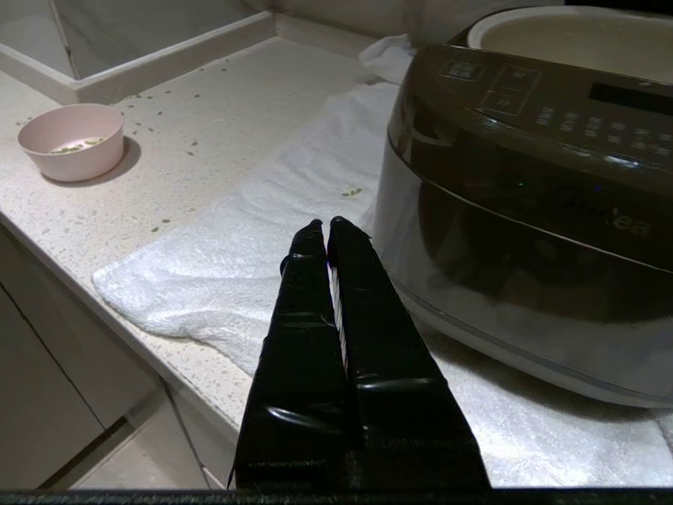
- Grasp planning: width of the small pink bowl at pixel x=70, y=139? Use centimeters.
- 11.9 centimeters
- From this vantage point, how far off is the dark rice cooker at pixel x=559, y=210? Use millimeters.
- 209 millimeters
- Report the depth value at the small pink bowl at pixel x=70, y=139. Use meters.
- 0.587 meters
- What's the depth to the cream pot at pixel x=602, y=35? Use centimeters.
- 40.9 centimeters
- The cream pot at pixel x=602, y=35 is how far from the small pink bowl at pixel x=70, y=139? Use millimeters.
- 603 millimeters
